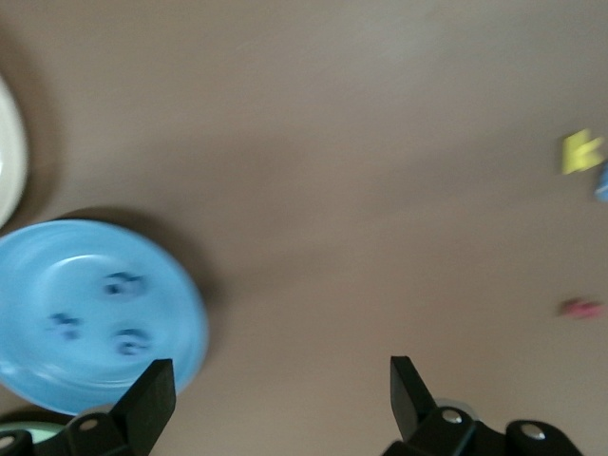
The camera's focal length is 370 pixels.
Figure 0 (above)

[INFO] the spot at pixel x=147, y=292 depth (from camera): 33.7 centimeters
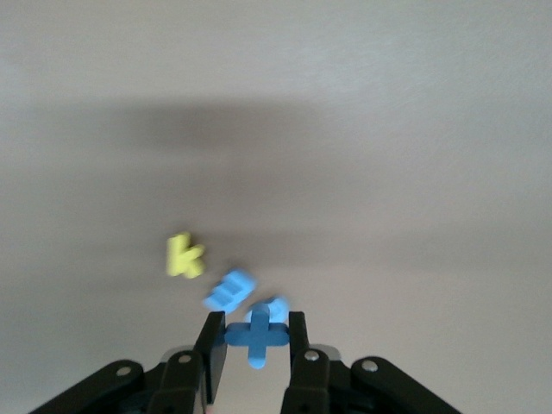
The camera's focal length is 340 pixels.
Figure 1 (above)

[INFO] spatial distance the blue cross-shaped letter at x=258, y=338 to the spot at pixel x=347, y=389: 5.5 centimeters
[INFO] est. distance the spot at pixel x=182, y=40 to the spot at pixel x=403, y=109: 15.3 centimeters
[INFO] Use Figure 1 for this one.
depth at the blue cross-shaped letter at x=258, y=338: 15.1 centimeters
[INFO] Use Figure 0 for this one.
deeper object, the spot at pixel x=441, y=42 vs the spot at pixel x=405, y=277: the spot at pixel x=405, y=277
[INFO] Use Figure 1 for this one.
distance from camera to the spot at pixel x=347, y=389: 10.5 centimeters
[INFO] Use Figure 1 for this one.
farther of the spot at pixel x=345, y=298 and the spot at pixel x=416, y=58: the spot at pixel x=345, y=298
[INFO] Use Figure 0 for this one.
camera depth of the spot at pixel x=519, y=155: 32.3 centimeters
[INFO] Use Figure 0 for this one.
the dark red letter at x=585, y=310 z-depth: 37.7 centimeters
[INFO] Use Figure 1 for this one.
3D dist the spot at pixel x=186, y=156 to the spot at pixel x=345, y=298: 16.8 centimeters
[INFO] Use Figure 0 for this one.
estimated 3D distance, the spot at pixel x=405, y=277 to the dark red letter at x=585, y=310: 20.0 centimeters
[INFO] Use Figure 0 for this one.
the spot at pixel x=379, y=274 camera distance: 35.1 centimeters
